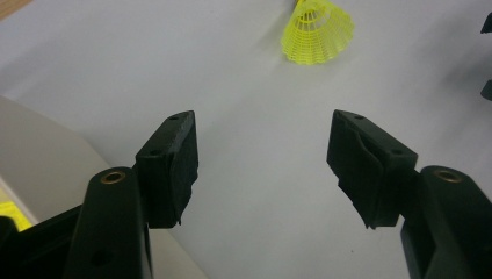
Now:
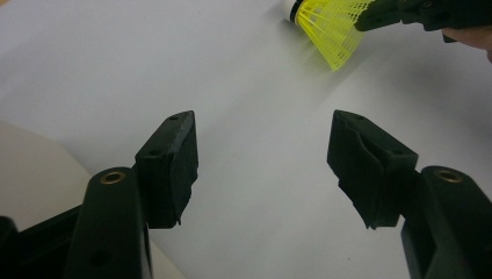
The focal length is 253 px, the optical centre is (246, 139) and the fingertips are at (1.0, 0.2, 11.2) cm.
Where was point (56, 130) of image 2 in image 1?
[76, 121]
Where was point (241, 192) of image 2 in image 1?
[244, 190]
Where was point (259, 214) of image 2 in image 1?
[262, 212]
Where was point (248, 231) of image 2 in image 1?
[253, 229]
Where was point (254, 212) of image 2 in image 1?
[258, 210]
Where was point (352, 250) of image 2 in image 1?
[355, 244]
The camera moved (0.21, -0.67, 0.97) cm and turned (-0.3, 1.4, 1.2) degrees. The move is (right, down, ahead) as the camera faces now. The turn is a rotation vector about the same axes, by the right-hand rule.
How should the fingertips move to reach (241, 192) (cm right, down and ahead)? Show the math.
In image 1: (244, 190)
Lens distortion: small
Corrected for the turn = (244, 190) rotated by (0.3, -1.4, -1.2) degrees = (239, 189)
Shift in y = 189 − 192 = -3 px, too small to triangulate
Estimated depth ≈ 22.1 cm
Right of the camera = (x − centre x) × depth ÷ focal length = (241 − 246) × 22.1 ÷ 253 = -0.4 cm
Down from the camera = (y − centre y) × depth ÷ focal length = (192 − 139) × 22.1 ÷ 253 = 4.6 cm
From the fingertips = (right, down, depth) − fingertips = (-0.4, 4.6, 22.1) − (1.0, 0.2, 11.2) = (-1.4, 4.4, 10.9) cm
Between the fingers? no
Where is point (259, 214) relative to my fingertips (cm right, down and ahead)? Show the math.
In image 1: (262, 212)
Lens distortion: small
Corrected for the turn = (262, 212) rotated by (0.3, -1.4, -1.2) degrees = (257, 210)
Shift in y = 210 − 214 = -4 px, too small to triangulate
Estimated depth ≈ 21.9 cm
Right of the camera = (x − centre x) × depth ÷ focal length = (259 − 246) × 21.9 ÷ 253 = 1.1 cm
Down from the camera = (y − centre y) × depth ÷ focal length = (214 − 139) × 21.9 ÷ 253 = 6.5 cm
From the fingertips = (right, down, depth) − fingertips = (1.1, 6.5, 21.9) − (1.0, 0.2, 11.2) = (0.1, 6.3, 10.7) cm
Between the fingers? no
